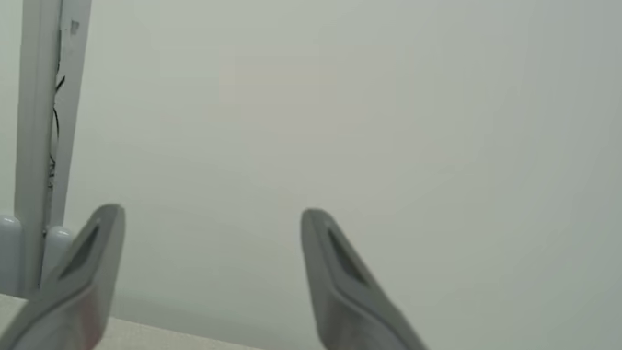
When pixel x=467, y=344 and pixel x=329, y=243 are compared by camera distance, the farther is pixel x=467, y=344.
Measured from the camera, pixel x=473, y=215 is 58.6 cm away.
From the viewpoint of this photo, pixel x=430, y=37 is 48.0 cm away.
